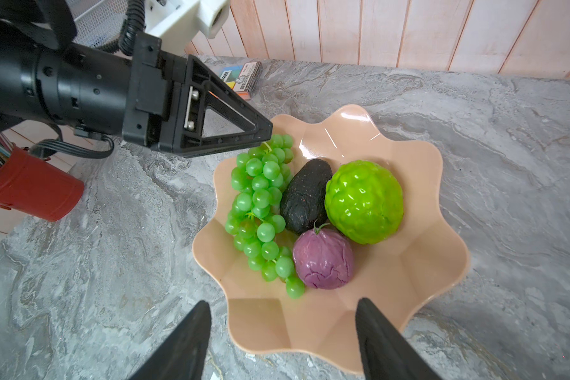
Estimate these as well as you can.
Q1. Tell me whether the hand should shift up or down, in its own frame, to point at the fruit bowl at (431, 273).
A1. Down

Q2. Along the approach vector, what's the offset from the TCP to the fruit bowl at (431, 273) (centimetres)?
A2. About 6.2 cm

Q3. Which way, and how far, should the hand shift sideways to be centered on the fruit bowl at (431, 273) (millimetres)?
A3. Right by 116 mm

